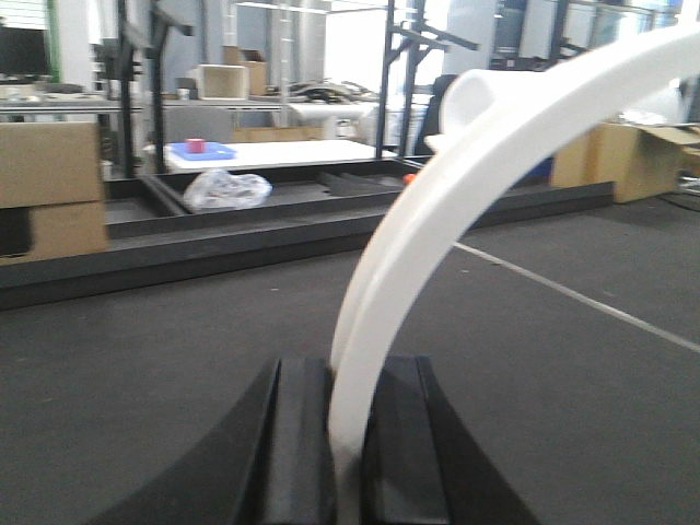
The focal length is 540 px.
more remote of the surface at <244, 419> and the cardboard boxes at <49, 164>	cardboard boxes at <49, 164>
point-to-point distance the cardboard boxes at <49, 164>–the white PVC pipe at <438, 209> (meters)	0.914
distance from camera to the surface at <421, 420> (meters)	0.095
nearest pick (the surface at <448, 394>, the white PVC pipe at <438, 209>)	white PVC pipe at <438, 209>
